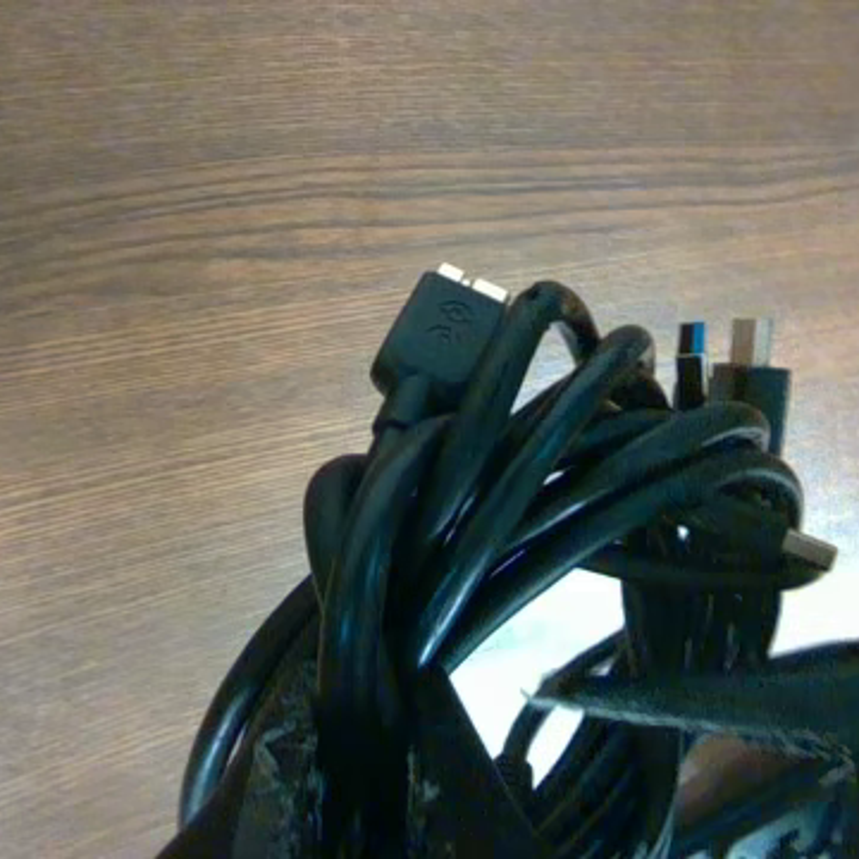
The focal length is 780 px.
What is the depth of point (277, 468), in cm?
30.5
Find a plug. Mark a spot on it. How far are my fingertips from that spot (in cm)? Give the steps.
Where the fingertips would meet: at (373, 705), depth ~ 9.5 cm
Plug: at (445, 325), depth ~ 10.4 cm
Forward = object depth - fingertip depth = 10.4 - 9.5 = 0.9 cm
Right of the fingertips ~ 1.0 cm
Down from the fingertips ~ -4.8 cm
Straight-line distance = sqrt(forward**2 + right**2 + down**2) = sqrt(0.9**2 + 1.0**2 + (-4.8)**2) = 5.0 cm
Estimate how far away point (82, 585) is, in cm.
28.0
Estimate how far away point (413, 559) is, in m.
0.092
